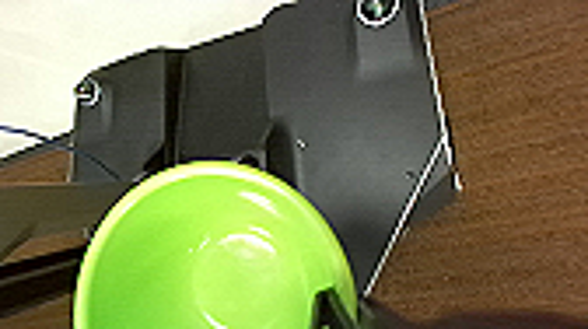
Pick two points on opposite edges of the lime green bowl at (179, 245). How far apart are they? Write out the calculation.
Physical span ≈ 11.6 cm
Edges: (92, 245), (337, 245)
Apparent span = 337 − 92 = 245 px
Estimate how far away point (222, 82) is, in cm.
55.2
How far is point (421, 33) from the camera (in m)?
0.407
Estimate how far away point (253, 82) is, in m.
0.522
